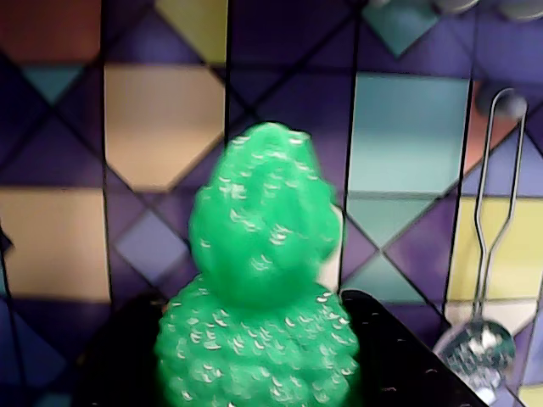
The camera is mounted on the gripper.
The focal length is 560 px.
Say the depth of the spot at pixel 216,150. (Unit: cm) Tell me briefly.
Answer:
About 24cm.
